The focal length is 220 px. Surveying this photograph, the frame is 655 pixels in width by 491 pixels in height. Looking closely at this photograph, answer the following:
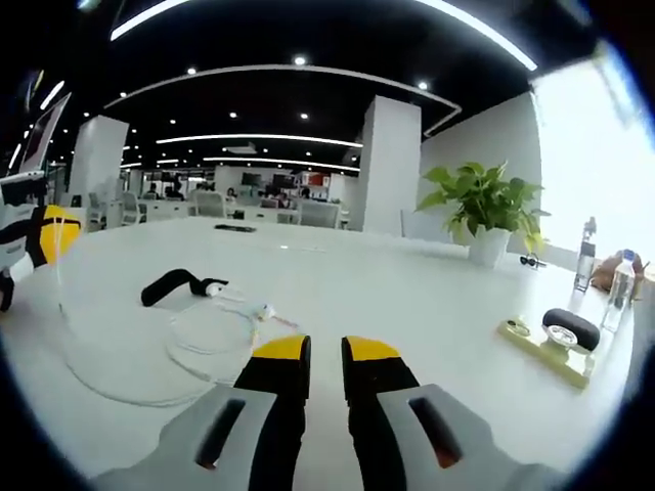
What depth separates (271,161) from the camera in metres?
5.07

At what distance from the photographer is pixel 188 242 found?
0.44 meters

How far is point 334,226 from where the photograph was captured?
229.8 cm

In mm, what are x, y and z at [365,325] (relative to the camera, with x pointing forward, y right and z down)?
(202, 40, 81)

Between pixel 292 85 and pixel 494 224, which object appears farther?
pixel 292 85

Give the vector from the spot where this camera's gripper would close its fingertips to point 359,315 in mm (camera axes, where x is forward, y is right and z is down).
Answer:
(95, 25, 22)

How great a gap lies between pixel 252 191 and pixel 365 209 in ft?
11.62

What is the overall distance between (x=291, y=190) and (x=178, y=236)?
16.083ft

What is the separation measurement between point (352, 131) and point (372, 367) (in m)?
4.91

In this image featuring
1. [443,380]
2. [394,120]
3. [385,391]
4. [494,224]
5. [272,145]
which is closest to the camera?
[385,391]

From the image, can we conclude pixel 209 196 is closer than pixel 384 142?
Yes

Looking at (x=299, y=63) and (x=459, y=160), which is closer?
(x=299, y=63)

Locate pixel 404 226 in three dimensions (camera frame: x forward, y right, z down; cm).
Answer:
(130.8, 49.9, -11.2)

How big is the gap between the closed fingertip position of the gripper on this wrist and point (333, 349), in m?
0.04

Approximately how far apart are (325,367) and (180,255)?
0.35 metres

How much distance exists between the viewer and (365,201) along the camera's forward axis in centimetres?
271.0

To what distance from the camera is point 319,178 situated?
521.1 cm

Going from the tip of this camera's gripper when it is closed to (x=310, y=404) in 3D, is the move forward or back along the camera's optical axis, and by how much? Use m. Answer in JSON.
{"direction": "back", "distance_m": 0.027}

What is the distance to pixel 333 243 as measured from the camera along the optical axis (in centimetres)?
67.3

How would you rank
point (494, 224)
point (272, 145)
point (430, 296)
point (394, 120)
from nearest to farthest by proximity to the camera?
point (430, 296)
point (494, 224)
point (394, 120)
point (272, 145)

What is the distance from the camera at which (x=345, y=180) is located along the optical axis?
5287 mm

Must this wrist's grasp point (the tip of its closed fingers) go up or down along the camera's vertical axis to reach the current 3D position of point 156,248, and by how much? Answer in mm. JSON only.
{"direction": "up", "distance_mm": 47}

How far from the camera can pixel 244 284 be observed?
0.26 metres

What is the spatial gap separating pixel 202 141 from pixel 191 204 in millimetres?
3515

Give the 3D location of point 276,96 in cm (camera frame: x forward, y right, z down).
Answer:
(308.3, -86.0, -258.4)

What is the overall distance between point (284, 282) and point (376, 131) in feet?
9.24

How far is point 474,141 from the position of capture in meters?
2.22
